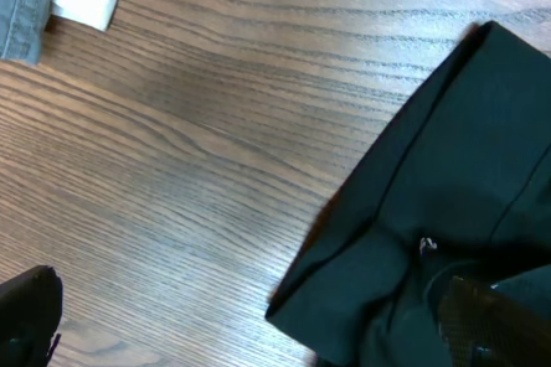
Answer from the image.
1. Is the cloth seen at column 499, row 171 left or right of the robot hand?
Right
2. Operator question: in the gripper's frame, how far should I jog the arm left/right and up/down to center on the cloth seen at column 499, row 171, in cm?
12.6 cm to the right, 2.9 cm down
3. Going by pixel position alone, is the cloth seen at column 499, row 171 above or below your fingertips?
Above
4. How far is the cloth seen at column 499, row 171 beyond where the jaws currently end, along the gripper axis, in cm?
10.8 cm
